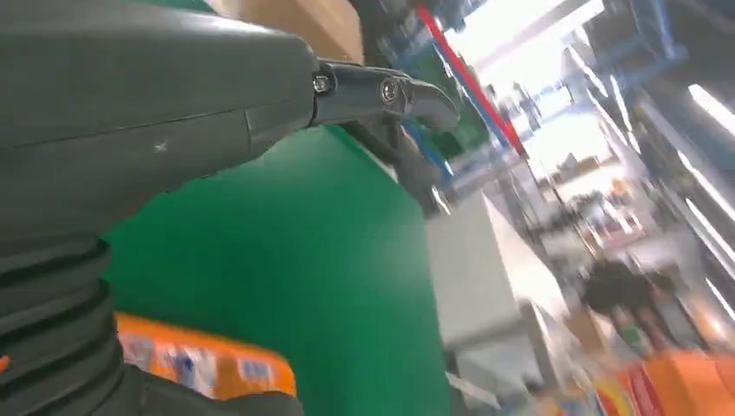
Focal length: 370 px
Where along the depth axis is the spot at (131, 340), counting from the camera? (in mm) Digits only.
260

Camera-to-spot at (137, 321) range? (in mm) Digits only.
274

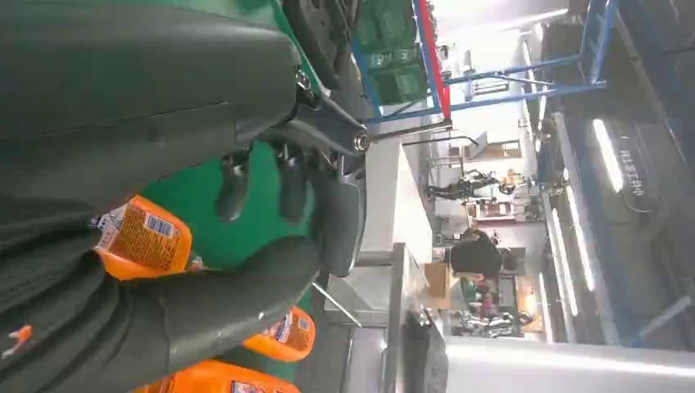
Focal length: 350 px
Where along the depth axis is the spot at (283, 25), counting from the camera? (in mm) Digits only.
683

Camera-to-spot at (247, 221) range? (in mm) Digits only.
511

